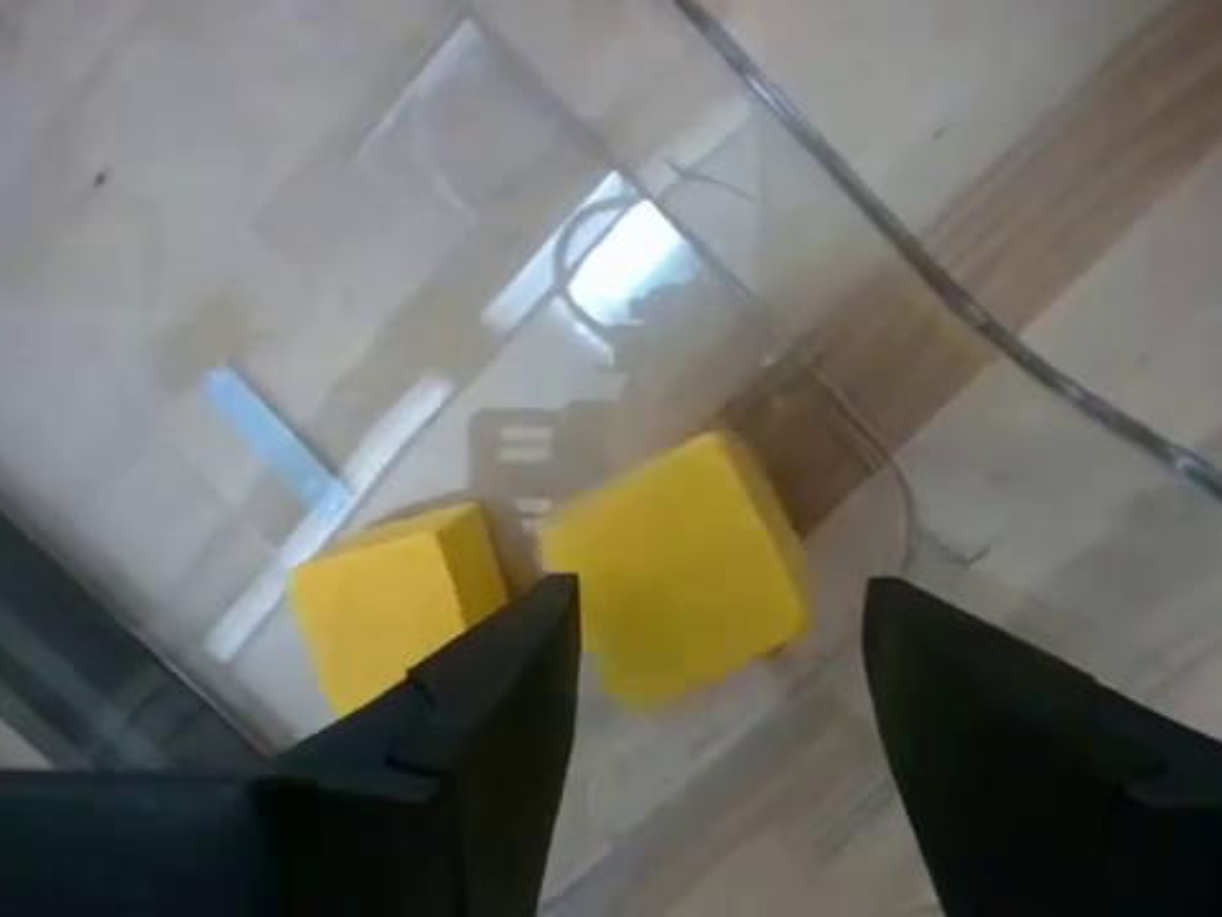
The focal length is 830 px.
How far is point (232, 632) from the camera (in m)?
0.185
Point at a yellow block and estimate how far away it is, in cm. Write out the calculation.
Pixel: (393, 594)
Opposite edges: (308, 647), (491, 551)
Span in pixels = sqrt((491 - 308)**2 + (647 - 551)**2) = 207 px
Real span ~ 3.8 cm
Depth = focal length * real span / span in pixels = 830 * 3.8 / 207 = 15.2 cm
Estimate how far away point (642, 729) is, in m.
0.187
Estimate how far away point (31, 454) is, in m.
0.180
